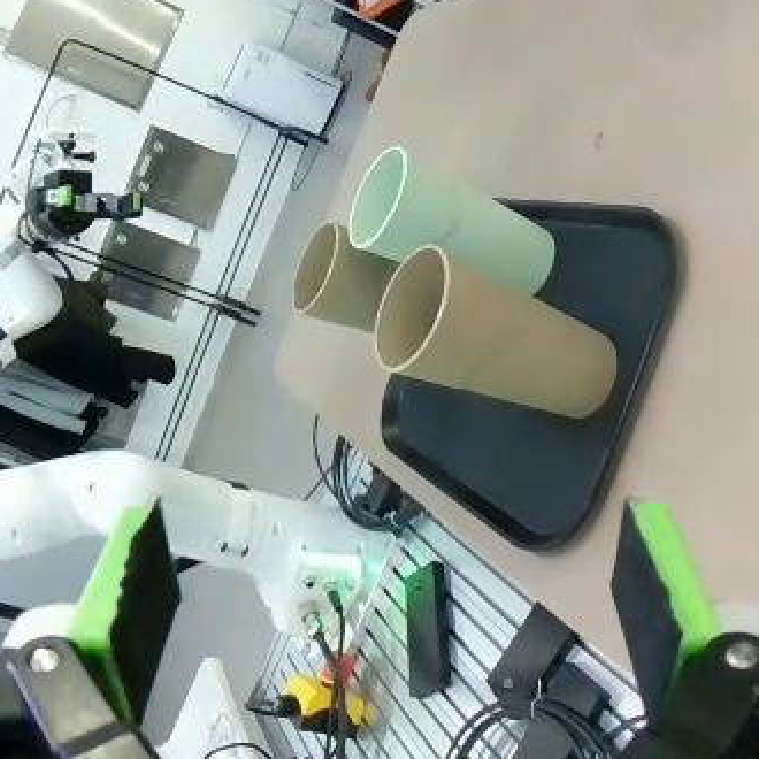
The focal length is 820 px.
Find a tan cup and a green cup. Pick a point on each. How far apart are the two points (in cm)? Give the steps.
Tan cup: pixel (454, 327), depth ≈ 49.7 cm
Green cup: pixel (408, 208), depth ≈ 61.2 cm
Difference across the image ≈ 8.6 cm
Depth difference = 61.2 − 49.7 = 11.5 cm
Straight-line distance = √(difference across the image² + depth difference²) = √(8.6² + 11.5²) = 14.4 cm
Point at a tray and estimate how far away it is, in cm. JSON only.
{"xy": [532, 470], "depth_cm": 61.1}
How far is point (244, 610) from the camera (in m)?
3.281
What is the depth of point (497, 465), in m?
0.651
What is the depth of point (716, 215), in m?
0.528
